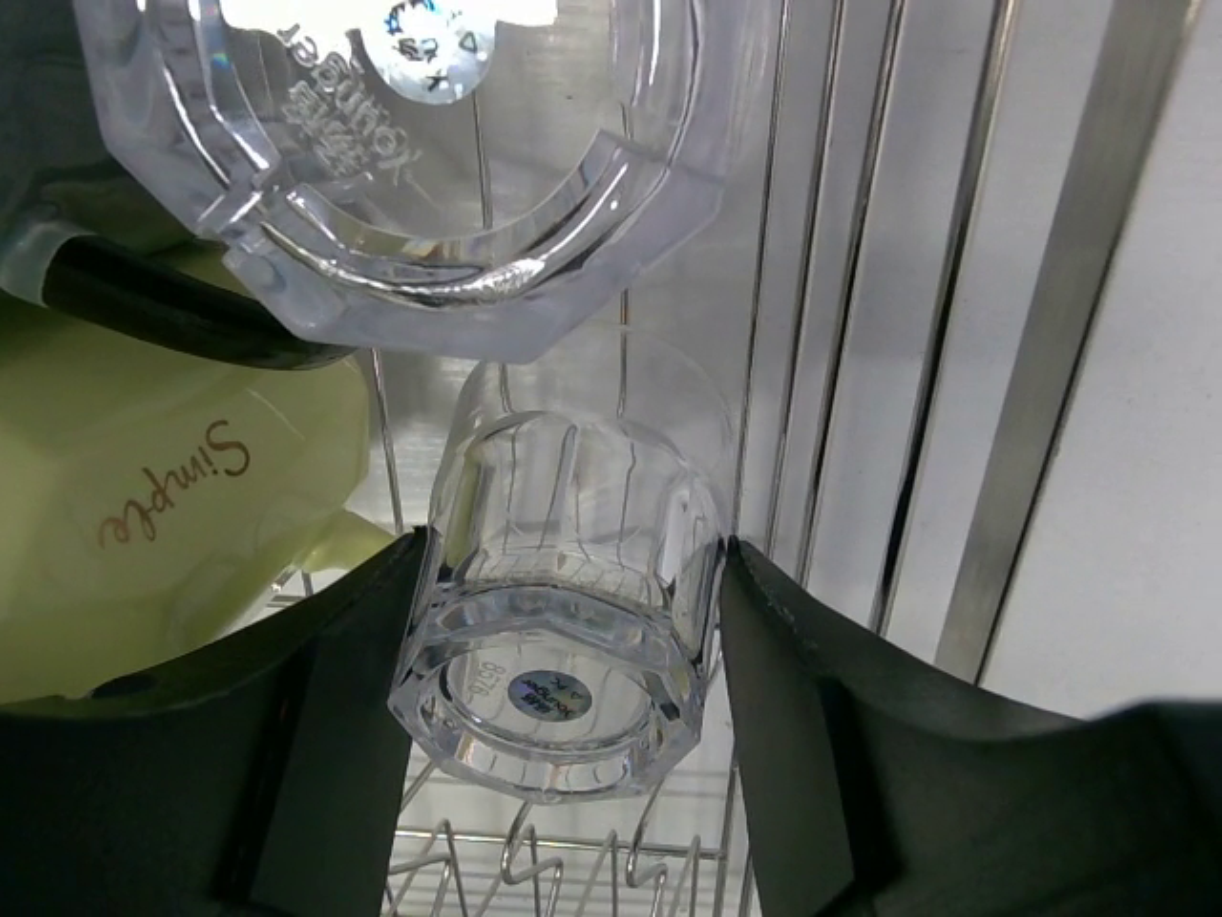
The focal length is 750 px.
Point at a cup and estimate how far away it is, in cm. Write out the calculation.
Pixel: (554, 679)
Edges: (432, 534), (715, 592)
Span in pixels = √((715 − 432)² + (592 − 534)²) = 289 px
True span ≈ 5.1 cm
Distance = focal length × true span / span in pixels = 750 × 5.1 / 289 = 13.2 cm
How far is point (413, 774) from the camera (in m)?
0.29
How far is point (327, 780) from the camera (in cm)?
8.7
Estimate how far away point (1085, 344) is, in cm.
19.5
